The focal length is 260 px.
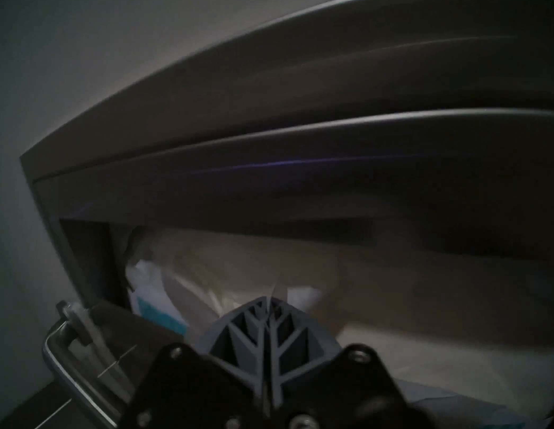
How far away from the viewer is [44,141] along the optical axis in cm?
14.9

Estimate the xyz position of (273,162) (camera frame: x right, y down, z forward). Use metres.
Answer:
(-0.001, -0.015, 0.074)

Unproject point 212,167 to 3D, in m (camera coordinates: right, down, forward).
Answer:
(-0.022, -0.016, 0.086)

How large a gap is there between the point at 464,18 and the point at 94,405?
0.344m

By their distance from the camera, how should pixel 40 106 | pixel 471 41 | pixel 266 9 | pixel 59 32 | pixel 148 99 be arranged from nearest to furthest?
pixel 471 41 < pixel 266 9 < pixel 148 99 < pixel 59 32 < pixel 40 106

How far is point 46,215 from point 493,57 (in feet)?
0.965

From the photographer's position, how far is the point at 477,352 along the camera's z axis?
0.093 meters

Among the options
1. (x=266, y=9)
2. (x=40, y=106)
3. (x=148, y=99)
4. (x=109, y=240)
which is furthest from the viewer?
(x=109, y=240)

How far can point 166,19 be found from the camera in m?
0.080

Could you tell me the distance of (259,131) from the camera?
7.3 centimetres

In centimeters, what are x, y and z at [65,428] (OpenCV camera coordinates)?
(-99.7, 100.0, 85.7)

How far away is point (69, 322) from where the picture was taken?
12.46 inches

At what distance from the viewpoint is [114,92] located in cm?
10.3

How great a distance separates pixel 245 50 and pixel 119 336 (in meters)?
0.271

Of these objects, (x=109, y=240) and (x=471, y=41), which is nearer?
(x=471, y=41)

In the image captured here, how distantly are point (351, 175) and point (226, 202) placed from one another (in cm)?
4.3

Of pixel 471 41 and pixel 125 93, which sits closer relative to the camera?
pixel 471 41

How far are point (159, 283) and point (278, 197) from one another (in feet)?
0.507

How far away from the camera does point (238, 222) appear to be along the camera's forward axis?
90mm

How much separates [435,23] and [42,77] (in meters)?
0.211

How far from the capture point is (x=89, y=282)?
0.209m

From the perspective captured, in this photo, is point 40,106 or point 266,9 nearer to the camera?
point 266,9

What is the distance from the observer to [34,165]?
0.573 ft
